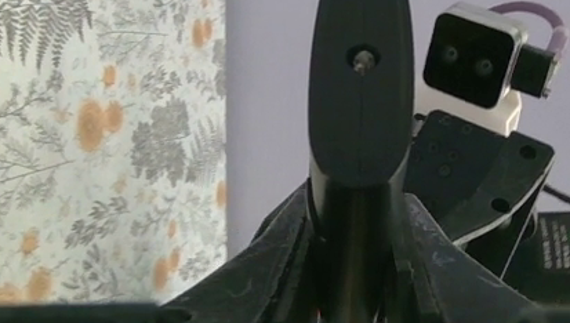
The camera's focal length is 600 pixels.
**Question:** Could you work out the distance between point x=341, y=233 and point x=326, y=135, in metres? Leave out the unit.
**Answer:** 0.02

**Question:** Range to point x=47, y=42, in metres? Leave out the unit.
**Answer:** 0.48

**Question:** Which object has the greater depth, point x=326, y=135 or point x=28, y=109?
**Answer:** point x=28, y=109

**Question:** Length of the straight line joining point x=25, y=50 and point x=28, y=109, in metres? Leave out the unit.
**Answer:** 0.04

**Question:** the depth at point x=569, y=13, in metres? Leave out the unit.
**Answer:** 0.80

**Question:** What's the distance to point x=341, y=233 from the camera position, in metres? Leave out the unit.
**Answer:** 0.09

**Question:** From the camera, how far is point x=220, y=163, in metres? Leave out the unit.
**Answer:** 0.89

